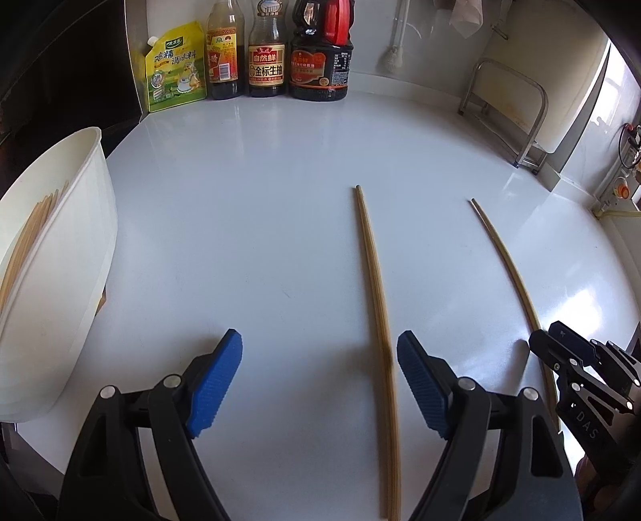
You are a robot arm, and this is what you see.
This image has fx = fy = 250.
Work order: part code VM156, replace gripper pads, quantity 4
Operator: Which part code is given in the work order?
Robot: The part code in the work order is VM156.
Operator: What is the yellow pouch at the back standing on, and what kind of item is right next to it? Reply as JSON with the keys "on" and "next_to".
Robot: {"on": "white counter", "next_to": "bottle"}
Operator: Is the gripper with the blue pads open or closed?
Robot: The gripper is open, with its two blue pads apart.
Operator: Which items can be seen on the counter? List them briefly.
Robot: Long wooden sticks, bottles, a yellow pouch, a white container, a metal rack with a board
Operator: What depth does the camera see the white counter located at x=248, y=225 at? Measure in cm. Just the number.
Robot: 17.1
